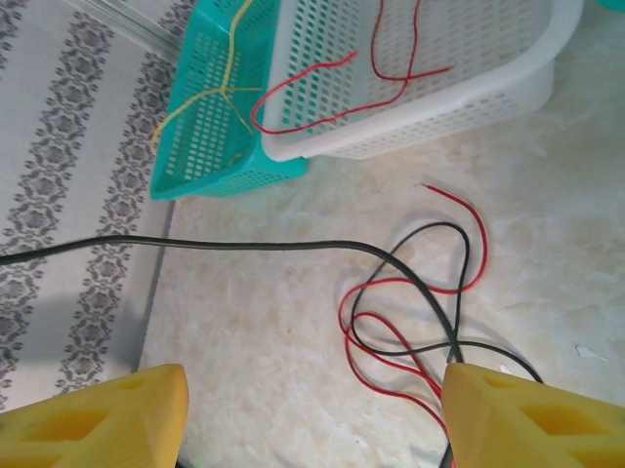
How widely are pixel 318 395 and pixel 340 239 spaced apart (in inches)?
6.34

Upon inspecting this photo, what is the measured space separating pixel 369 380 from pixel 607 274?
0.664 feet

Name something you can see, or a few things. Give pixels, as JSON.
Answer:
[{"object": "black cable", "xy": [244, 244]}]

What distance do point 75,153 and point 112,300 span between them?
0.922 feet

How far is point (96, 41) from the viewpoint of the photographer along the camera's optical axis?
72.4cm

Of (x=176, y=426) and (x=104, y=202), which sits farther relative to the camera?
(x=104, y=202)

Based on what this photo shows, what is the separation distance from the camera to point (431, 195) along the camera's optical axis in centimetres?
34.9

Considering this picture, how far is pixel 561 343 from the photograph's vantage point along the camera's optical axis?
25.2 cm

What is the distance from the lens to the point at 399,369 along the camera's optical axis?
329 millimetres

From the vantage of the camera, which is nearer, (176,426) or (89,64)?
(176,426)

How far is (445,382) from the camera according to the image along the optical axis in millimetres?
92

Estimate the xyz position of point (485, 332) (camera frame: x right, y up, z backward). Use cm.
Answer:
(13.0, -7.1, -28.7)

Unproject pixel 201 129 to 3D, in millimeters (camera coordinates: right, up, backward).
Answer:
(-176, 173, -608)

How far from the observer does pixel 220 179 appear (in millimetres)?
419

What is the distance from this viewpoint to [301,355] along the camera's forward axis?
414 millimetres

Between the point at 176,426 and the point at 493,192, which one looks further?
the point at 493,192

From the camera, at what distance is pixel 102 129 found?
72.8 centimetres

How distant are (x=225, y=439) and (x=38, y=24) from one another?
0.744 meters
